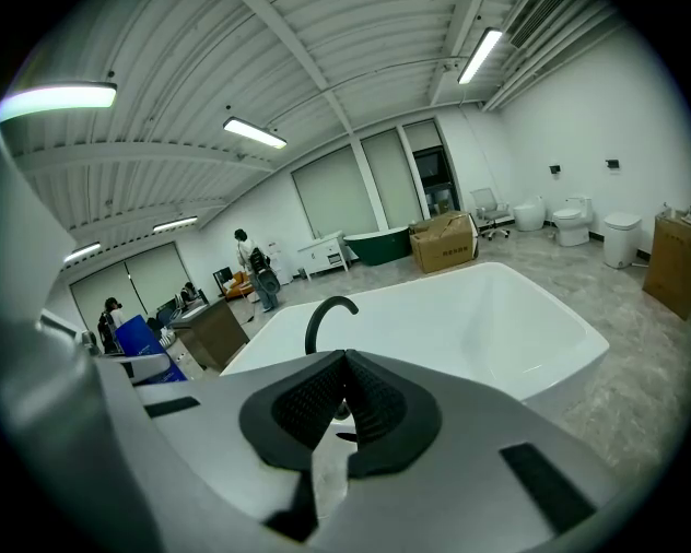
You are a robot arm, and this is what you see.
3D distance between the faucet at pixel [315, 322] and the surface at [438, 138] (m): 4.0
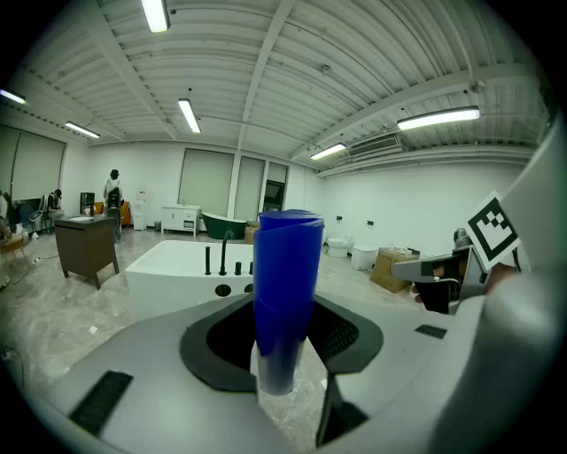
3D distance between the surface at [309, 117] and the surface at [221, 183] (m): 3.0
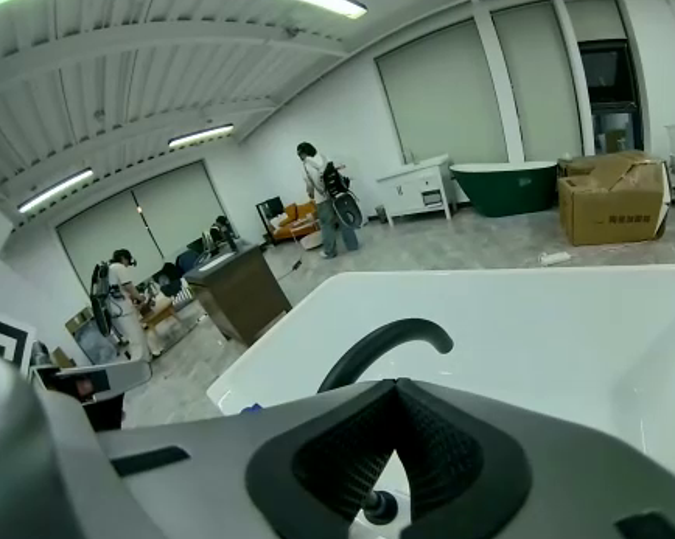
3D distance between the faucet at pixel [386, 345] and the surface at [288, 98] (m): 5.0
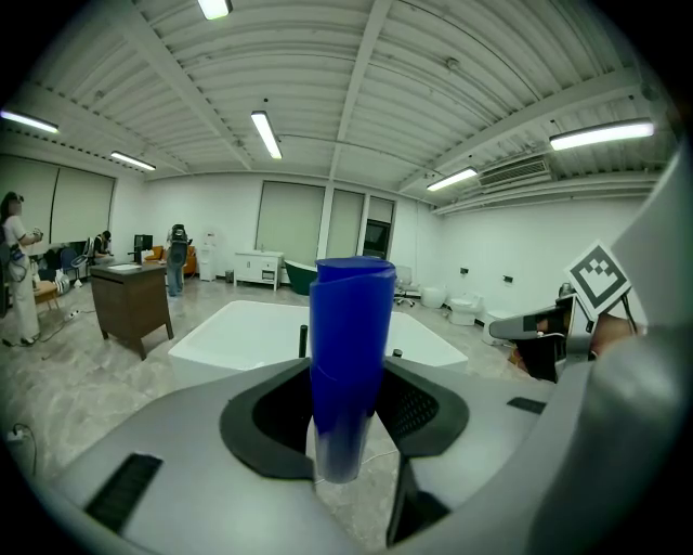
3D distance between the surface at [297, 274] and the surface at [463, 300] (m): 3.3
